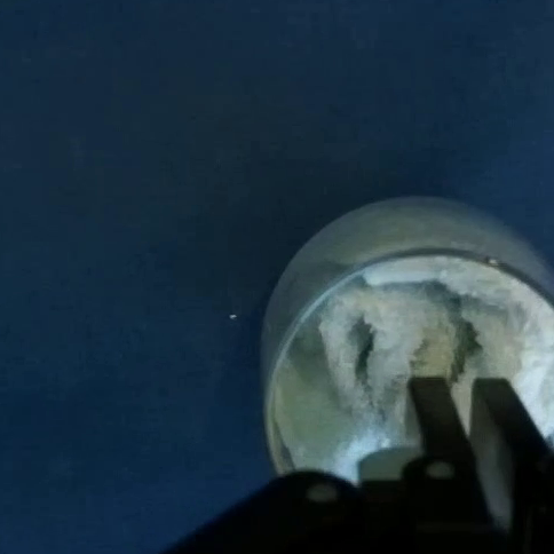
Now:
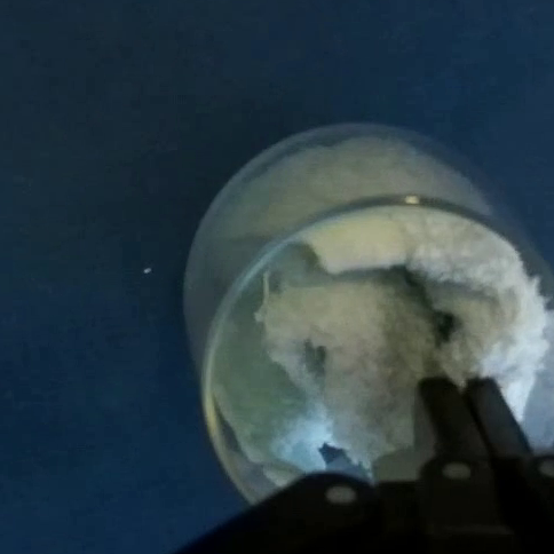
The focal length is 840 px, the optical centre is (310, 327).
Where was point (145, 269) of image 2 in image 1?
[232, 315]
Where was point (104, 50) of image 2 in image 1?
[216, 119]
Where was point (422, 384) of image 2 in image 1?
moved
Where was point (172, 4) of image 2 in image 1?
[280, 84]
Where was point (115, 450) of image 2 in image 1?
[185, 475]
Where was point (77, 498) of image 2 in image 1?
[146, 516]
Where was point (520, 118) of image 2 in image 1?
out of view
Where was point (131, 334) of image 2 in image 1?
[211, 371]
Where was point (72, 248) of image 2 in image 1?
[168, 290]
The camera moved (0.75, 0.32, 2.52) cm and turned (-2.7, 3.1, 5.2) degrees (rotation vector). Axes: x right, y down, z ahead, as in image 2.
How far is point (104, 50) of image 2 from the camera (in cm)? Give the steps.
In image 1: (216, 119)
Lens distortion: small
Without the rotation = (216, 119) rotated by (2.7, -3.1, -5.2) degrees = (147, 86)
Disparity in x = 147 - 104 = 43 px
Pixels from centre = 147 - 310 = -163 px
Depth = (focal length * move right - pixels from centre * move ahead) / disparity = (840 * 0.75 - (-163) * 2.52) / 43 = (630 - (-410.76)) / 43 = 1040.76 / 43 = 24.2 cm
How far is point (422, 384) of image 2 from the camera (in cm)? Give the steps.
In image 1: it moved, so can't triangulate
Estimated depth: about 16.3 cm
